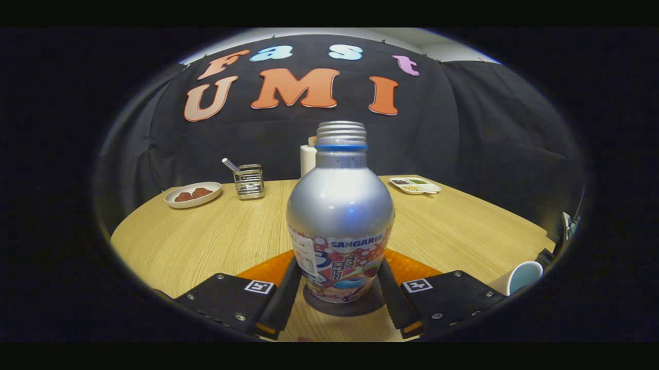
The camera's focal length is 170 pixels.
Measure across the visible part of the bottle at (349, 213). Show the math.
True size ≈ 6.1 cm
Edges: (290, 197), (392, 226)
Apparent size = √((392 − 290)² + (226 − 197)²) = 106 px
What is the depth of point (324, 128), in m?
0.09
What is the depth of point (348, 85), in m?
0.53
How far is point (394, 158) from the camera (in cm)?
67.4
